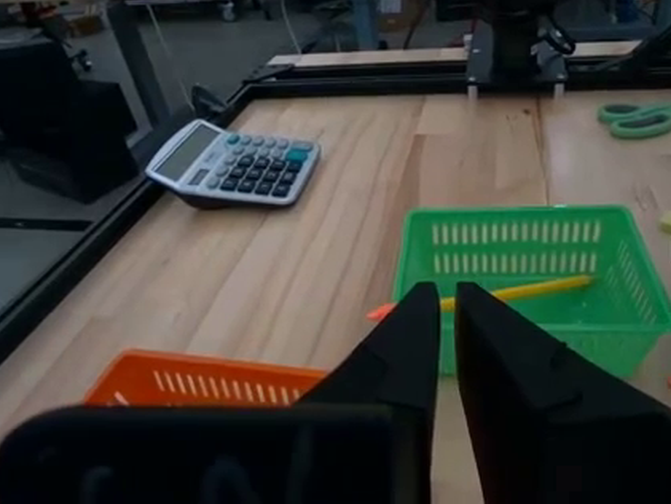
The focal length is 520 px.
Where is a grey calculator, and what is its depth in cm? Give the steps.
Position in the image: (223, 168)
Edges: (155, 155), (305, 184)
Size in pixels = sqrt((305 - 155)^2 + (184 - 155)^2) = 153 px
Real size ≈ 15.2 cm
Depth = focal length * real size / size in pixels = 520 * 15.2 / 153 = 51.7 cm
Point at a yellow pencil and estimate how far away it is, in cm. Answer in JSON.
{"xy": [536, 289], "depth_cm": 35.4}
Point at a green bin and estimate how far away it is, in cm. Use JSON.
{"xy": [518, 246], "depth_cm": 37.2}
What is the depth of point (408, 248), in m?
0.343
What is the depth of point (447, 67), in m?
0.718
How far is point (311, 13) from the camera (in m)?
3.591
